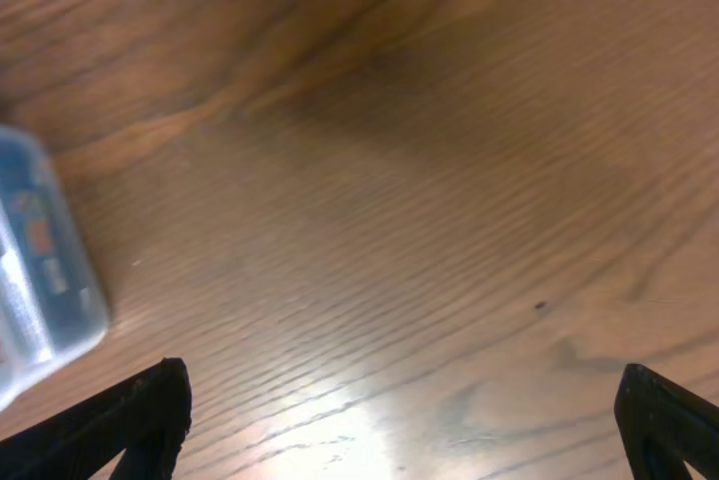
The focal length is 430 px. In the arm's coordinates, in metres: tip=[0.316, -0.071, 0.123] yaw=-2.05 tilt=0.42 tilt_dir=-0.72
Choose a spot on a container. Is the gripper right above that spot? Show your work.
Container: at (43, 307)
Going straight down, the gripper lands at: (376, 297)
Offset right in the image ≈ -0.142 m
Offset up in the image ≈ 0.002 m
Image right, in the arm's axes = (cos(yaw), sin(yaw)) = (cos(-2.05), sin(-2.05)) = (-0.461, -0.887)
Image up, in the arm's axes = (-sin(yaw), cos(yaw)) = (0.887, -0.461)
Move = offset right * image right + offset up * image up = -0.142 * (-0.461, -0.887) + 0.002 * (0.887, -0.461) = (0.067, 0.125) m
New position = tip + move = (0.316, -0.071) + (0.067, 0.125) = (0.383, 0.054) m
Distance to move = sqrt(0.067^2 + 0.125^2) = 0.142 m
Lined up (within 0.02 m)? 0.142 >= 0.02, so no
